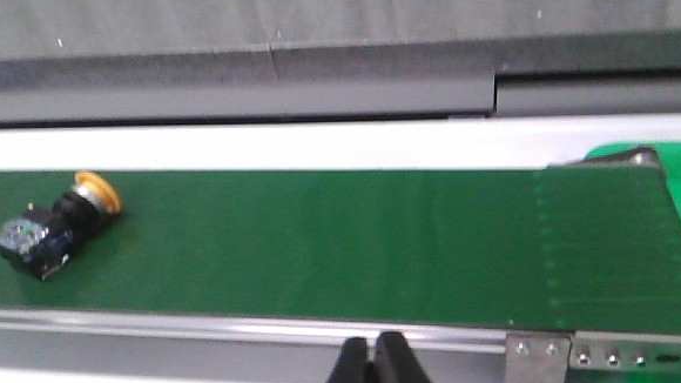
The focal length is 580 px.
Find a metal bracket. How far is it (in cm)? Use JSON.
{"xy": [535, 355], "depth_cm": 32.4}
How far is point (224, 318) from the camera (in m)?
0.349
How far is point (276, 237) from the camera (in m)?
0.395
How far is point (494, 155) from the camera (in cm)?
55.3
